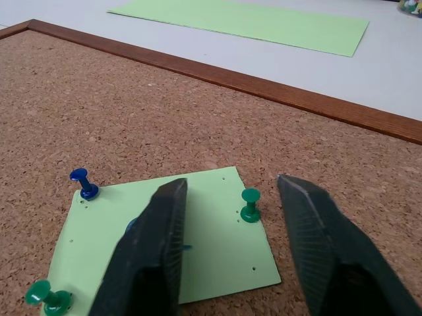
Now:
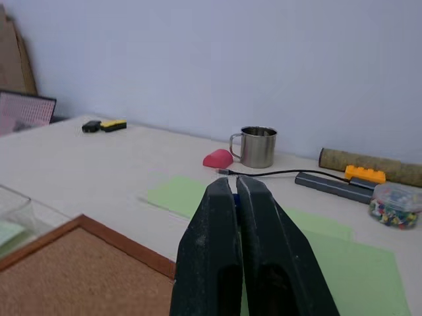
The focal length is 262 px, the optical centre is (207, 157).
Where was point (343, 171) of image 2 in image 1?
out of view
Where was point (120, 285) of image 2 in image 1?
[70, 66]
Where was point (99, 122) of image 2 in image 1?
out of view
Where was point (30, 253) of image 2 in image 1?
out of view
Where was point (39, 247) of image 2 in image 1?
out of view
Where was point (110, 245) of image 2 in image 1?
[63, 40]
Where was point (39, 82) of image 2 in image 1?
out of view
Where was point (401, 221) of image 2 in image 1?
out of view
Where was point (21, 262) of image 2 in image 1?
out of view
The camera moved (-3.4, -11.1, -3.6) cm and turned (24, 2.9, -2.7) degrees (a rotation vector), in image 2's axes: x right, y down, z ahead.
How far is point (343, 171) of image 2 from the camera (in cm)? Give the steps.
Same point in image 1: out of view, so can't triangulate
Estimated depth: about 52.9 cm
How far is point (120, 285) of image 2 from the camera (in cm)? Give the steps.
Same point in image 1: (70, 66)
Lens distortion: small
Corrected for the turn = (70, 66) rotated by (-24, -2.9, 2.7) degrees = (63, 172)
Parallax in y = 172 - 285 = -113 px
Pixels from centre = 172 - 157 = 15 px
Depth = (focal length * move down - pixels from centre * move ahead) / parallax = (262 * (-11.1) - 15 * (-3.6)) / (-113) = (-2908.2 - (-54)) / (-113) = -2854.2 / (-113) = 25.3 cm
